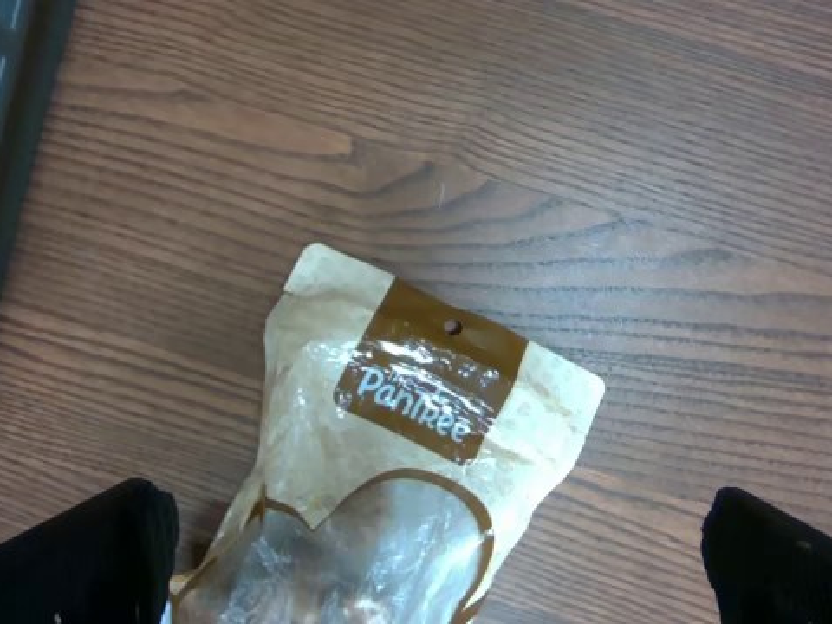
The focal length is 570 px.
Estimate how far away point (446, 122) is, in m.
0.266
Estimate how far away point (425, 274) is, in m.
0.268
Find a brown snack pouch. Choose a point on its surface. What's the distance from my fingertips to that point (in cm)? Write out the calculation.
Where the fingertips would meet: pixel (428, 512), depth ≈ 9.5 cm
Brown snack pouch: pixel (429, 413), depth ≈ 25.1 cm
Forward = object depth − fingertip depth = 25.1 − 9.5 = 15.6 cm
Right of the fingertips ≈ -0.1 cm
Down from the fingertips ≈ 1.1 cm
Distance = √(forward² + right² + down²) = √(15.6² + (-0.1)² + 1.1²) = 15.6 cm
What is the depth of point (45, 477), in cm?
27.0
